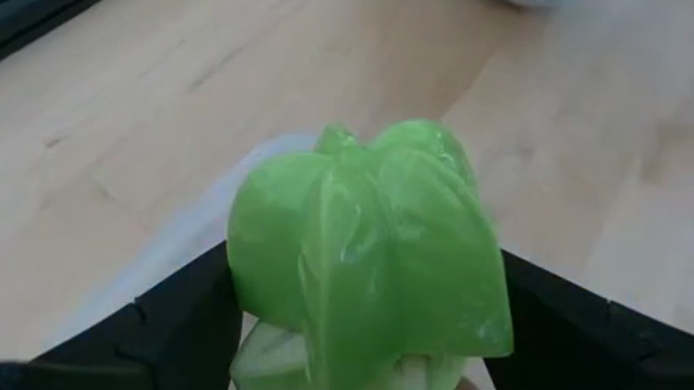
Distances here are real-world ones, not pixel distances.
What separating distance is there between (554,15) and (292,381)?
0.949 ft

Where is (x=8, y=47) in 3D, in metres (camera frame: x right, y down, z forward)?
(-0.140, -0.061, 0.192)

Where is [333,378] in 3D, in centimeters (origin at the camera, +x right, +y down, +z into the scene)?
(-0.2, 3.0, 8.0)

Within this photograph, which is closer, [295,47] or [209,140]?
[209,140]

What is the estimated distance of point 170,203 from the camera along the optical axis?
0.190m

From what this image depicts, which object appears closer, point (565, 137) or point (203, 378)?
point (203, 378)

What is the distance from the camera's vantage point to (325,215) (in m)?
0.079

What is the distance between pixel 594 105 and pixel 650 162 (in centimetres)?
4.1

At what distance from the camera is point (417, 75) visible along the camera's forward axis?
9.93 inches

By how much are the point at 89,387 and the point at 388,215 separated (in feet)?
0.161

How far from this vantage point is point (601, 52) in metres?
0.298

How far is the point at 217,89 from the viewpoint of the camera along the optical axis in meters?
0.216

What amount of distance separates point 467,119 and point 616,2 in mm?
160

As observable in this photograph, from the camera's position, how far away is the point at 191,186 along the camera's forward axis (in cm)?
19.5

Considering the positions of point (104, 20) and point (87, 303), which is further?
point (104, 20)

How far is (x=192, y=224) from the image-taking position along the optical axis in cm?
18.9

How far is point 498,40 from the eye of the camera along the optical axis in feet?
0.915
